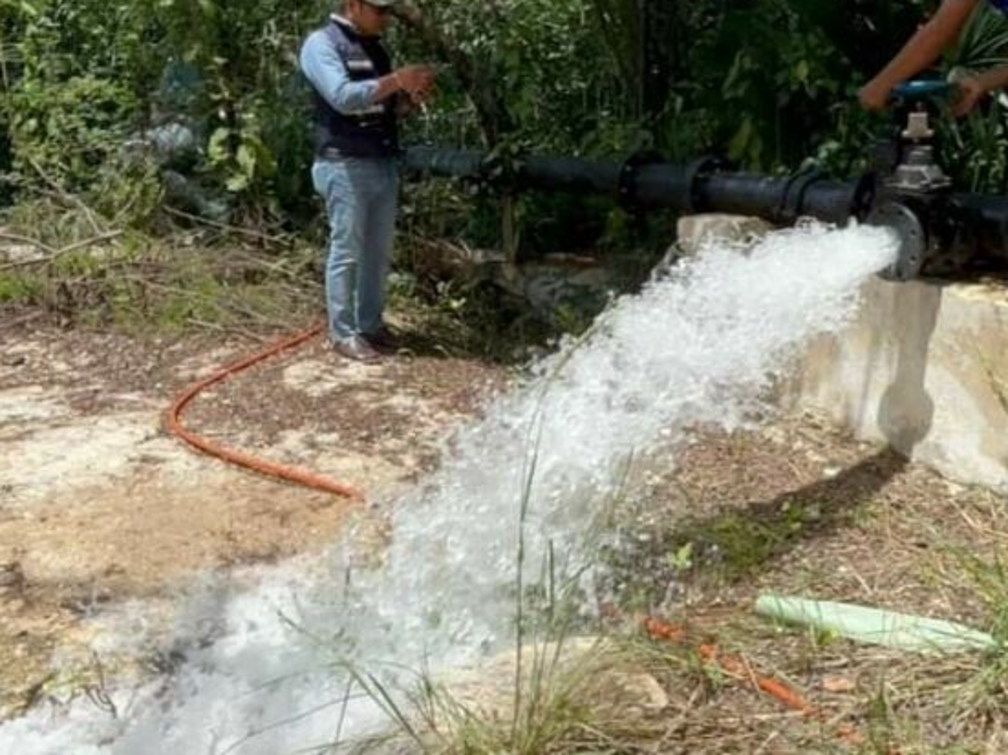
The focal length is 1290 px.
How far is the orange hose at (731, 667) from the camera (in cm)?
255.5
